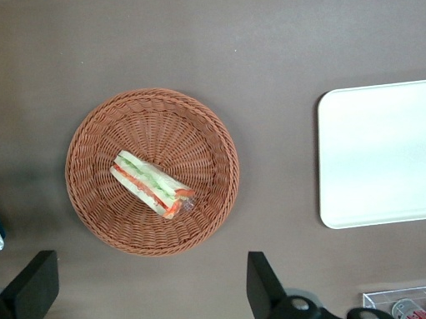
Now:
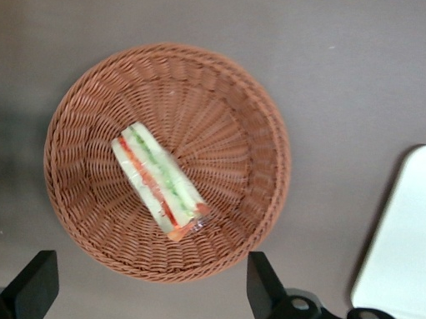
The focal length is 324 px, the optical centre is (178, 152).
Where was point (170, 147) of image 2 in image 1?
[150, 159]
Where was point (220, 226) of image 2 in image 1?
[206, 200]
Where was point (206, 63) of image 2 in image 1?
[151, 97]
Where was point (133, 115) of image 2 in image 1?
[118, 146]
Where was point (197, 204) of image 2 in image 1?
[177, 190]
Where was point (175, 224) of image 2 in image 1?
[166, 208]
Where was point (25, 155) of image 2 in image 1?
[56, 199]
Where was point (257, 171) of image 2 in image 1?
[215, 153]
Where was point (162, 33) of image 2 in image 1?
[117, 84]
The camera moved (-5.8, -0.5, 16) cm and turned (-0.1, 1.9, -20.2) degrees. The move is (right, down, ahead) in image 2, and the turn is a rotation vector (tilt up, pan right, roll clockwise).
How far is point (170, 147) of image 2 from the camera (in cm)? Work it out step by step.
In image 1: (150, 159)
Lens distortion: small
With the camera's turn undone = (150, 159) rotated by (0.1, -1.9, 20.2) degrees = (139, 146)
Shift in x = 139 - 170 = -31 px
Pixels from centre = 139 - 178 = -39 px
Depth = (focal length × move right - pixels from centre × move ahead) / shift = (324 × (-5.8) - (-39) × 16) / (-31) = (-1879.2 - (-624)) / (-31) = -1255.2 / (-31) = 40.5 cm
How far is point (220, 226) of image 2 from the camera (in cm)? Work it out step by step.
In image 1: (206, 200)
Lens distortion: small
With the camera's turn undone = (206, 200) rotated by (0.1, -1.9, 20.2) degrees = (177, 204)
Shift in x = 177 - 220 = -43 px
Pixels from centre = 177 - 178 = -1 px
Depth = (focal length × move right - pixels from centre × move ahead) / shift = (324 × (-5.8) - (-1) × 16) / (-43) = (-1879.2 - (-16)) / (-43) = -1863.2 / (-43) = 43.3 cm
